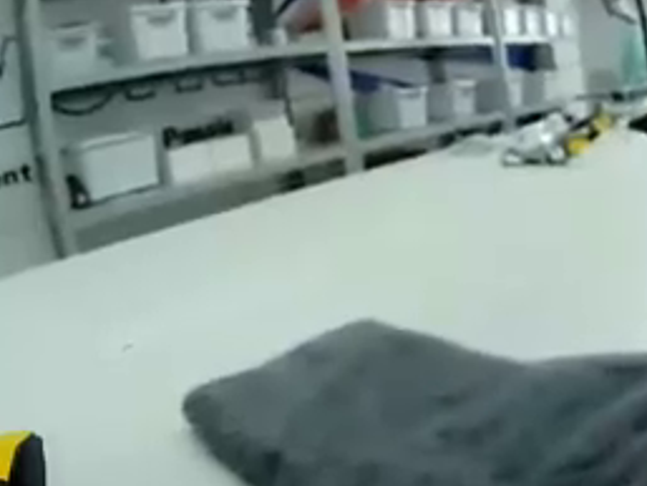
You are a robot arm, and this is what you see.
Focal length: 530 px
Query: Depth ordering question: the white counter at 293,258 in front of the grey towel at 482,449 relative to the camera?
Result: no
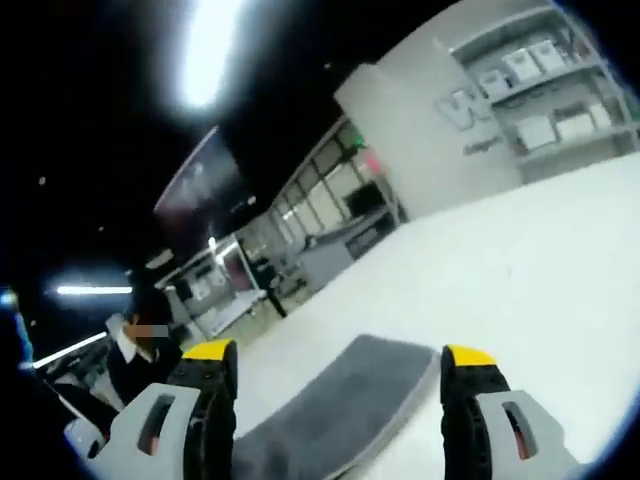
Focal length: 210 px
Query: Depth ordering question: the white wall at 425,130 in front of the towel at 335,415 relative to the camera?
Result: no
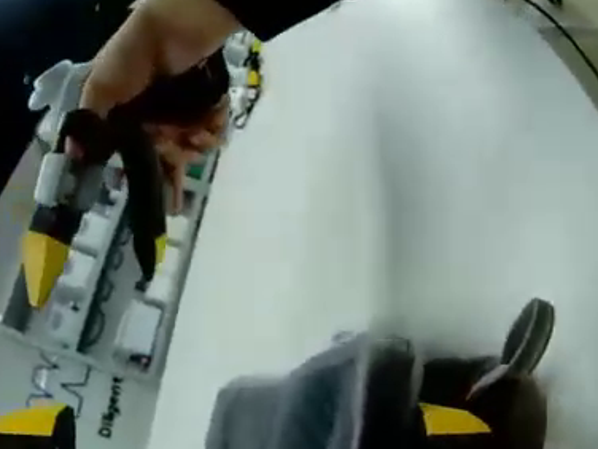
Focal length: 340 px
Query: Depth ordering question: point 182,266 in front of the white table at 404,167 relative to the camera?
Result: no
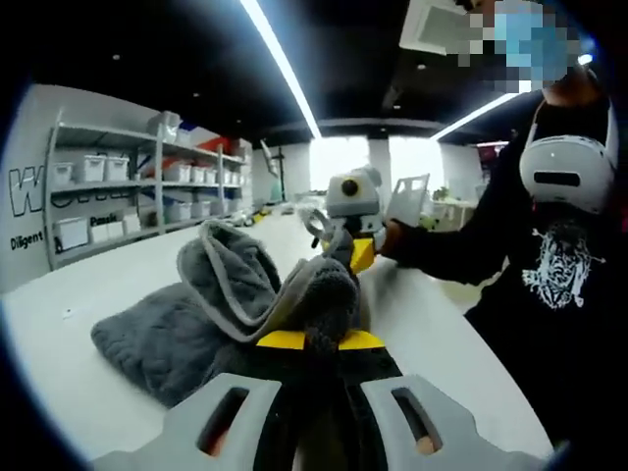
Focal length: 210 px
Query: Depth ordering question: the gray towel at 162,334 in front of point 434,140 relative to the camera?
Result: yes
